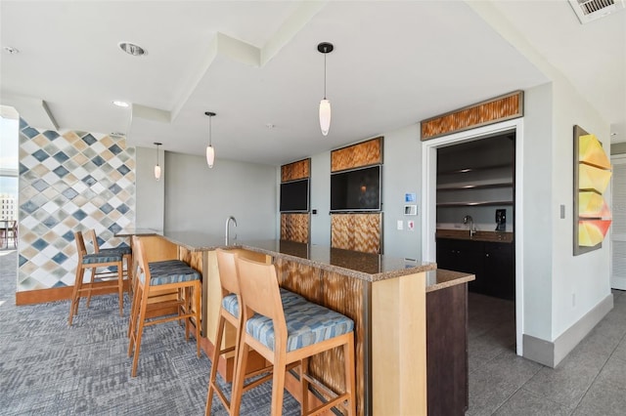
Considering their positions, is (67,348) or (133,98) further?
(133,98)

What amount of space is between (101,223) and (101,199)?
367 mm

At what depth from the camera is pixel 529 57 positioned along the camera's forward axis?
2.07 metres

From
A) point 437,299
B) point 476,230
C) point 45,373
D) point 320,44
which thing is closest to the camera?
point 437,299

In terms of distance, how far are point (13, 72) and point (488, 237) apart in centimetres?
587

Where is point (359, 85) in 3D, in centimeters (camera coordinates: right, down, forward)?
(40, -105, 246)

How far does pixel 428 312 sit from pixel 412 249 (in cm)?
212

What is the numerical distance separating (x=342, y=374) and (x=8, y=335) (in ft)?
11.7

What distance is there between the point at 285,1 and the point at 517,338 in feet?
10.6

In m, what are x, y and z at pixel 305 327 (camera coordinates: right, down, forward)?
(-0.03, 0.56, 1.35)

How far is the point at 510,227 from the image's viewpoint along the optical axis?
4.49 metres

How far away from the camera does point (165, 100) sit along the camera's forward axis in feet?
10.5

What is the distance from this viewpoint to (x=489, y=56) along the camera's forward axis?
2.00 m

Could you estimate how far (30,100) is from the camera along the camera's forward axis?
3117 millimetres

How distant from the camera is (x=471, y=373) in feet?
7.48

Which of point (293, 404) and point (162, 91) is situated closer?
point (293, 404)

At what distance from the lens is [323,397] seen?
5.55ft

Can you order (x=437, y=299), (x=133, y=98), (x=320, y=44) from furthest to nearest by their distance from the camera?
(x=133, y=98) → (x=320, y=44) → (x=437, y=299)

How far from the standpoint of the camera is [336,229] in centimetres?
470

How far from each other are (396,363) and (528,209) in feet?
6.79

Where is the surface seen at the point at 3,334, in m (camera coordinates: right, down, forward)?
(-3.18, 1.30, 2.96)

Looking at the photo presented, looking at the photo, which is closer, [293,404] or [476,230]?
[293,404]

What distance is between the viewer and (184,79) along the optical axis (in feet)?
8.79
